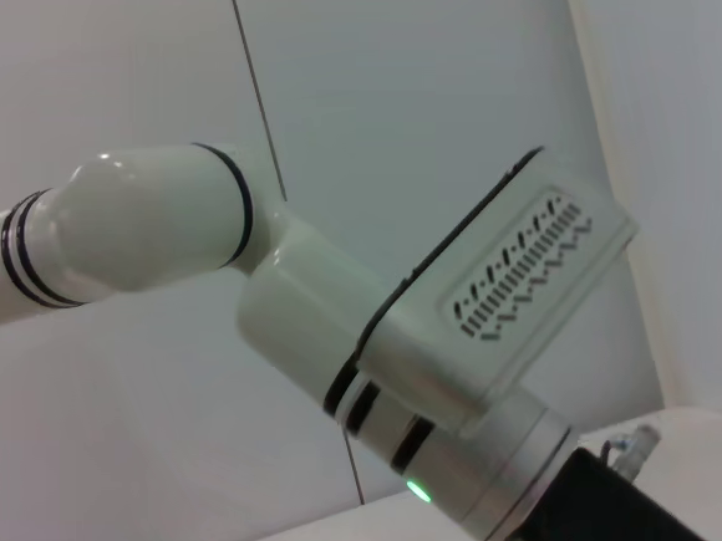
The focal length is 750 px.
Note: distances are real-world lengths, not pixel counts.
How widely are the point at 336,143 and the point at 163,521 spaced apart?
0.419 metres

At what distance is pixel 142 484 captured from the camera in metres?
0.747

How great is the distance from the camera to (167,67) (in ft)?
2.456

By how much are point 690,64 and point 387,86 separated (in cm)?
29.8

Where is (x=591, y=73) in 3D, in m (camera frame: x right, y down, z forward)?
(0.262, -0.223, 0.857)

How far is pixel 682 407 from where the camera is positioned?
87.2 cm

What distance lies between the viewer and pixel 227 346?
767 millimetres

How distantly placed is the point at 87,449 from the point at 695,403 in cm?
64.6

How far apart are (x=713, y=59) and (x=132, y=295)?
593 millimetres

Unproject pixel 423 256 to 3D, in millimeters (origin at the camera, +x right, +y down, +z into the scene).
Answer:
(68, -15, 818)

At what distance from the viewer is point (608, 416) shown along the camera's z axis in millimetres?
879

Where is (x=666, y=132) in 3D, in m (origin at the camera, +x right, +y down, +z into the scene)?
(0.314, -0.142, 0.778)

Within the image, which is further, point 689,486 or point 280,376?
point 280,376

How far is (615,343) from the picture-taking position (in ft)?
2.886

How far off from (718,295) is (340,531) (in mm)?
447

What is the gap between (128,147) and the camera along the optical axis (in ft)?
2.436

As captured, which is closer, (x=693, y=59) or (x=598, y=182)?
(x=693, y=59)

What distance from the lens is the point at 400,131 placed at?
2.652 feet

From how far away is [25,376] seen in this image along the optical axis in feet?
2.372

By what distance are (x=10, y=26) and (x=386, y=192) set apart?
1.297 ft
